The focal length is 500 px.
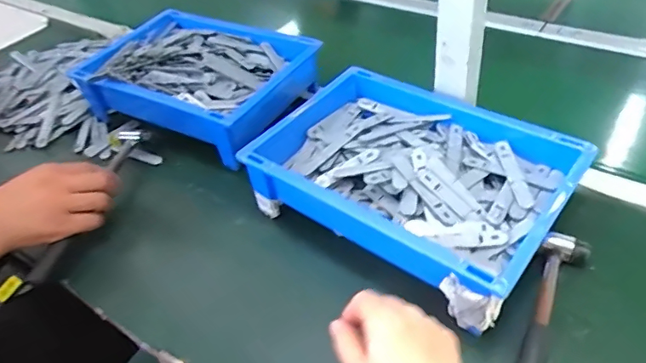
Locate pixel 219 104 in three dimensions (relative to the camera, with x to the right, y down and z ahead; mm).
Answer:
(-134, -100, 651)

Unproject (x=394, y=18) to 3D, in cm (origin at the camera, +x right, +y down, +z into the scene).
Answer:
(23.7, -54.1, 165.7)

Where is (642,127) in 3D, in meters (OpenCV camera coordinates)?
(0.630, -0.108, 0.985)

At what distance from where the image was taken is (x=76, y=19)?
103.5 cm

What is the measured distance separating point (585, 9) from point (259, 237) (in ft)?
3.005

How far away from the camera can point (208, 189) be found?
0.636 meters

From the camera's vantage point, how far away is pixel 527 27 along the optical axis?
0.869 metres

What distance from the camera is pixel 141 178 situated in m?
0.663

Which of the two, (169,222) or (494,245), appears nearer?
(494,245)

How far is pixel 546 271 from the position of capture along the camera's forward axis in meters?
0.481

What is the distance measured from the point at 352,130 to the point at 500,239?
0.679 ft

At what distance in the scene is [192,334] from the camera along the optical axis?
553 millimetres

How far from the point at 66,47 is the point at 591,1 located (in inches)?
41.49

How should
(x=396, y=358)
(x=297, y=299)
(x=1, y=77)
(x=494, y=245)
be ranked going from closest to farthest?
(x=396, y=358) → (x=494, y=245) → (x=297, y=299) → (x=1, y=77)

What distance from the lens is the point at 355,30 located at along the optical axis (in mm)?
1669

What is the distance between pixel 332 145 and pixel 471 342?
25.1 centimetres

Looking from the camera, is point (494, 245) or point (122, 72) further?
point (122, 72)

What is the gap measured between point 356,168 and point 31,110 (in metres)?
0.554

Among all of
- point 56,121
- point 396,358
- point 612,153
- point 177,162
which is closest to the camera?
point 396,358

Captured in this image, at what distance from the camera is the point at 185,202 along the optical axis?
0.627m

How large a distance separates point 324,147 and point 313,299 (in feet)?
0.564

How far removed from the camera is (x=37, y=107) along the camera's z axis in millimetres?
781

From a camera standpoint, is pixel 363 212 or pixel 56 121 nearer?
pixel 363 212
